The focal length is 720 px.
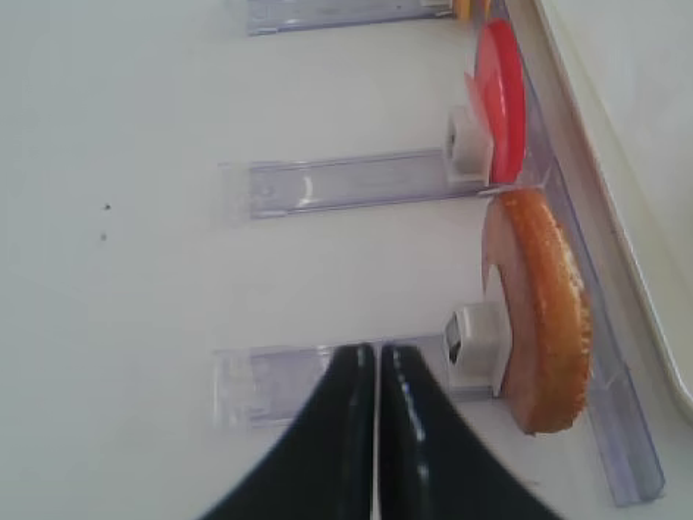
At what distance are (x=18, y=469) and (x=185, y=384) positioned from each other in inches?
2.99

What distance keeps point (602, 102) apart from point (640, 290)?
0.135m

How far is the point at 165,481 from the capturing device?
0.317 meters

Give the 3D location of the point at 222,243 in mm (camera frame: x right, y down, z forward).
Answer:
(-65, -9, 380)

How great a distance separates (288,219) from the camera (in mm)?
386

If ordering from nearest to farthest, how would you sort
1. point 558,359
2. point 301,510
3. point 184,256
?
point 301,510, point 558,359, point 184,256

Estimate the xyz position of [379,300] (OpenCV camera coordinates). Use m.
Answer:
(0.016, 0.020, 0.357)

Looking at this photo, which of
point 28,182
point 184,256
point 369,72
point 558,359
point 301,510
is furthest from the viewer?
point 369,72

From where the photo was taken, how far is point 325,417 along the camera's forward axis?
0.305 feet

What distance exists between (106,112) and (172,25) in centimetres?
8.3

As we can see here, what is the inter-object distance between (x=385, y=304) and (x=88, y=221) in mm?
167

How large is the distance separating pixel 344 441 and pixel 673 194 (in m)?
0.348

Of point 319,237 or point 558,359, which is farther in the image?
point 319,237

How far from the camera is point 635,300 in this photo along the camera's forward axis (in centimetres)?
34.8

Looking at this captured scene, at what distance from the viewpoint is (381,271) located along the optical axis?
0.366 meters

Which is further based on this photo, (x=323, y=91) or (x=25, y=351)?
(x=323, y=91)

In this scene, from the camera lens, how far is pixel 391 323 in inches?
13.76

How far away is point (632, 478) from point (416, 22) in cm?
30.3

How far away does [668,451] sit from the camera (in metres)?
0.312

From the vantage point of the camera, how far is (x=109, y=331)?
1.169 feet

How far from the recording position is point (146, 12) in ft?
1.585

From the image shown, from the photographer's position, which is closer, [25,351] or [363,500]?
[363,500]

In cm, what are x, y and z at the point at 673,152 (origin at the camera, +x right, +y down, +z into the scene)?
(18.3, -6.1, 39.7)
